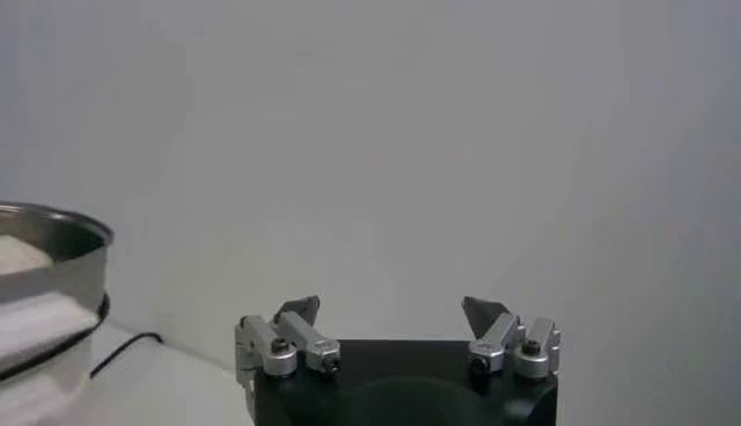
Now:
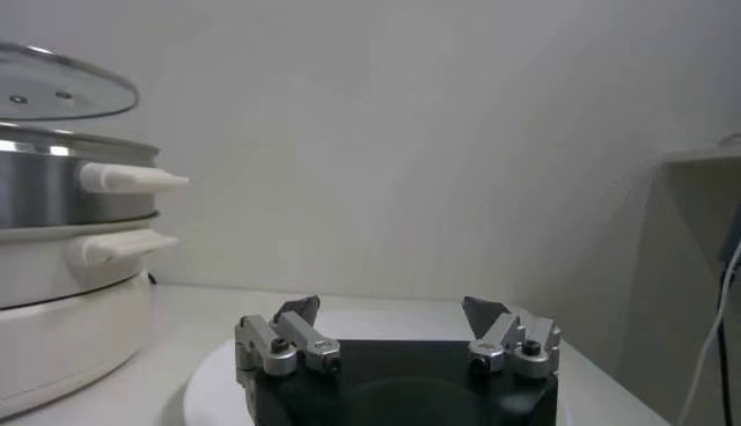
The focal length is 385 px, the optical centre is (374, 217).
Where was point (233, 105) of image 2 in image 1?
[260, 159]
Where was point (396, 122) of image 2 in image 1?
[463, 211]
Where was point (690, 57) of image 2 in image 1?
out of view
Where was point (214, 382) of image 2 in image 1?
out of view
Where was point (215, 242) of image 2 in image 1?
[223, 315]
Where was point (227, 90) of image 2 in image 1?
[256, 140]
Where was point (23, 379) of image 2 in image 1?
out of view
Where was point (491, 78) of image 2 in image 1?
[626, 167]
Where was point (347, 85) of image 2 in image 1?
[403, 151]
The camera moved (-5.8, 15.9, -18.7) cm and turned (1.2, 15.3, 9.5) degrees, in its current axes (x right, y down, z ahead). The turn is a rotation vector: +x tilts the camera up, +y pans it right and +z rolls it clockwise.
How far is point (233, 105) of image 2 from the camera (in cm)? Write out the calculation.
Same point in image 1: (260, 159)
Lens distortion: small
Without the rotation = (260, 159) rotated by (-1.2, -15.3, -9.5) degrees = (127, 192)
Shift in x = 127 - 233 = -106 px
Pixels from centre = 127 - 374 = -247 px
Depth = (focal length · move right - pixels from centre · move ahead) / shift = (385 · (-5.8) - (-247) · (-18.7)) / (-106) = (-2233 - 4618.9) / (-106) = -6851.9 / (-106) = 64.6 cm
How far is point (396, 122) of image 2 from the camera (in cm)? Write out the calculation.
Same point in image 1: (463, 211)
Lens distortion: small
Without the rotation = (463, 211) rotated by (-1.2, -15.3, -9.5) degrees = (358, 213)
Shift in y = 213 - 122 = 91 px
Pixels from centre = 213 - 217 = -4 px
Depth = (focal length · move down - pixels from centre · move ahead) / shift = (385 · 15.9 - (-4) · (-18.7)) / 91 = (6121.5 - 74.8) / 91 = 6046.7 / 91 = 66.4 cm
